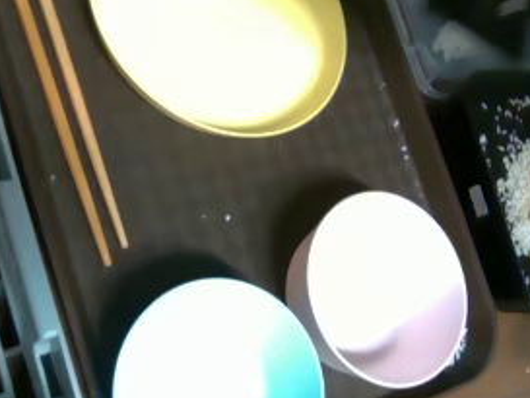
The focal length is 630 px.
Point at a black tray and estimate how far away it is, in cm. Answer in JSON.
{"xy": [226, 197], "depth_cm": 40.1}
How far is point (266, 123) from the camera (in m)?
0.42
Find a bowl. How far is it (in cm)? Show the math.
Position in the image: (216, 381)
Edges: (113, 397), (323, 397)
Apparent size = 323 - 113 = 210 px
Actual size ≈ 11.5 cm
Distance from the camera = focal length × actual size / apparent size = 630 × 11.5 / 210 = 34.5 cm
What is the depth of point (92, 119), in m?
0.38
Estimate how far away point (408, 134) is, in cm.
47.2
